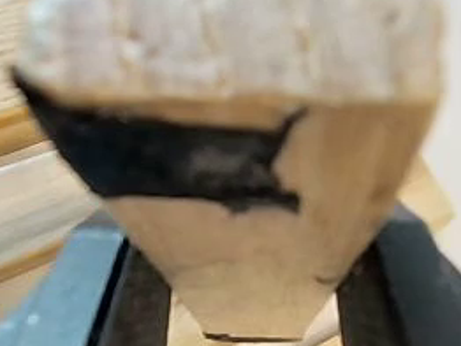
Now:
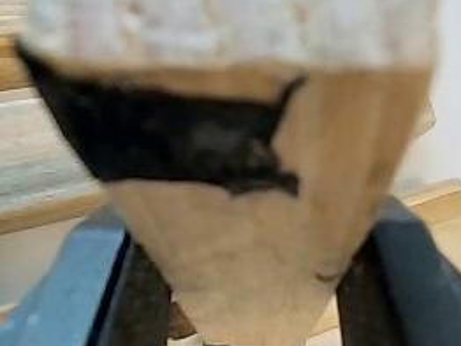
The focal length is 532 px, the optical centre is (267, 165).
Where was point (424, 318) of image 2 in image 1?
on the gripper
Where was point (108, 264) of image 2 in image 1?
on the gripper
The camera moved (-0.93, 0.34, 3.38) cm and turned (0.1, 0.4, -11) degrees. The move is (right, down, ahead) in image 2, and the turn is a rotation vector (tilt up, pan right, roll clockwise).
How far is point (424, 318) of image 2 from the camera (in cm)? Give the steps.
Same point in image 1: it moves with the camera, so can't triangulate
Depth by eye ≈ 6.2 cm
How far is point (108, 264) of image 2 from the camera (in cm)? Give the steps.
Same point in image 1: it moves with the camera, so can't triangulate
Depth by eye ≈ 6.9 cm
